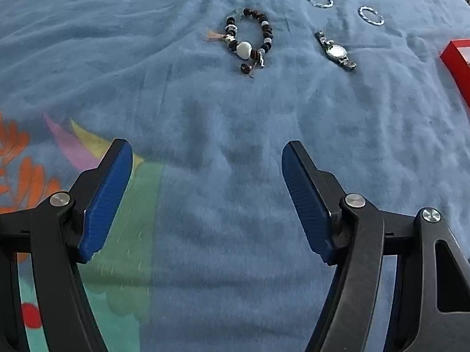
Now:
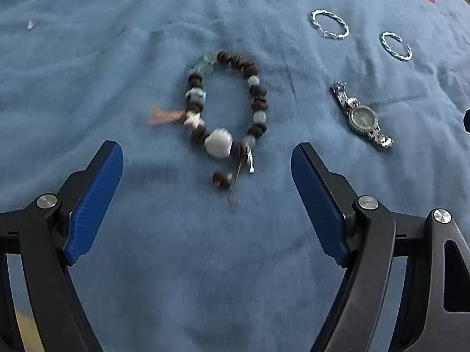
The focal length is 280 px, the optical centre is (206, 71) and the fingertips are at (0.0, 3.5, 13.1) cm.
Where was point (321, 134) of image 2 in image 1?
[305, 54]
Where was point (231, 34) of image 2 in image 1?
[253, 0]
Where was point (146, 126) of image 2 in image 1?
[203, 40]
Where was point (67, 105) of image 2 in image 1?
[155, 31]
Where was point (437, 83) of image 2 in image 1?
[405, 42]
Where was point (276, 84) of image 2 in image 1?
[278, 27]
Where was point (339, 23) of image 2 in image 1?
out of view
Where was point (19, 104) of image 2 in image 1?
[121, 32]
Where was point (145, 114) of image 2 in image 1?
[203, 35]
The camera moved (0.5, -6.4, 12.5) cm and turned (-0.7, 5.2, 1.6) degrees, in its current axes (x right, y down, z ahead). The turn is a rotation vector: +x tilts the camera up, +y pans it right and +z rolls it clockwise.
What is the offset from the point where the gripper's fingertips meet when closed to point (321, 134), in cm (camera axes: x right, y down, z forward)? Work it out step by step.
In image 1: (305, 54)
Lens distortion: too large to triangulate
Depth ≈ 16.5 cm
Right of the camera ≈ 7.4 cm
Down from the camera ≈ 4.0 cm
Offset = (right, down, depth) - fingertips = (7.4, 4.0, 16.5) - (0.0, 3.5, 13.1) = (7.4, 0.5, 3.4) cm
Between the fingers? no
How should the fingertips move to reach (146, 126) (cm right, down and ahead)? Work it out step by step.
In image 1: (203, 40)
Lens distortion: small
Corrected for the turn = (203, 40) rotated by (0.7, -5.2, -1.6) degrees = (177, 37)
Shift in y = 37 - 126 = -89 px
Pixels from centre = 37 - 71 = -34 px
Depth = (focal length × move down - pixels from centre × move ahead) / shift = (280 × (-6.4) - (-34) × 12.5) / (-89) = (-1792 - (-425)) / (-89) = -1367 / (-89) = 15.4 cm
Right of the camera ≈ -3.4 cm
Down from the camera ≈ 3.1 cm
Offset = (right, down, depth) - fingertips = (-3.4, 3.1, 15.4) - (0.0, 3.5, 13.1) = (-3.4, -0.4, 2.3) cm
Between the fingers? no
